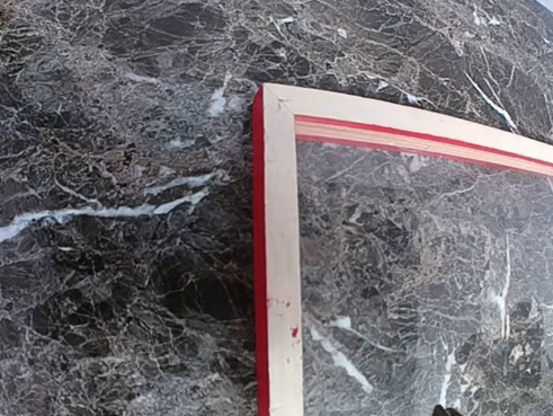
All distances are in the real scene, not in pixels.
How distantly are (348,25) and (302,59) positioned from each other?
0.049 metres

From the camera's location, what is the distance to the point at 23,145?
0.157 m

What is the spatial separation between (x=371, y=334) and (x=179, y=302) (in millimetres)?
99

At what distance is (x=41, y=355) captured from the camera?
0.463 feet

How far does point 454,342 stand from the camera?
0.205 metres

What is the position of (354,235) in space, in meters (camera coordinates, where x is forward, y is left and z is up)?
(0.198, -0.040, -0.014)

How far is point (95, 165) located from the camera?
0.546 feet

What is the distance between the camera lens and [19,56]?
16.4 cm

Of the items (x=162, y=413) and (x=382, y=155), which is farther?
(x=382, y=155)

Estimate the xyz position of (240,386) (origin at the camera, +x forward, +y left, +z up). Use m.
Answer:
(0.165, 0.017, -0.082)

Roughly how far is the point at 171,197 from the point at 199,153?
2.6 centimetres

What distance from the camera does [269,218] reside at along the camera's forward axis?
0.542ft

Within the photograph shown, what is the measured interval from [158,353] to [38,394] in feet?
0.200

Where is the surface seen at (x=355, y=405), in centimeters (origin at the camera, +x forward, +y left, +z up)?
(17.9, -4.1, -10.1)

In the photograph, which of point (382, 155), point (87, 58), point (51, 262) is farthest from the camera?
point (382, 155)

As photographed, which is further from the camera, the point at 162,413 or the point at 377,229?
the point at 377,229

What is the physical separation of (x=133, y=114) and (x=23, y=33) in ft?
0.285

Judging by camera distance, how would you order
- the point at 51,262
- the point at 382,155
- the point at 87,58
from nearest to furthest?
the point at 51,262, the point at 87,58, the point at 382,155

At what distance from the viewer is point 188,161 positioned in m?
0.180

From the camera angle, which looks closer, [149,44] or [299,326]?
[299,326]

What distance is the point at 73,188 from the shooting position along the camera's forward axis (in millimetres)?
161

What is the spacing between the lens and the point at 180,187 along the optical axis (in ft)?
0.579

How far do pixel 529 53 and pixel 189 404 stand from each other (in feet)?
1.312
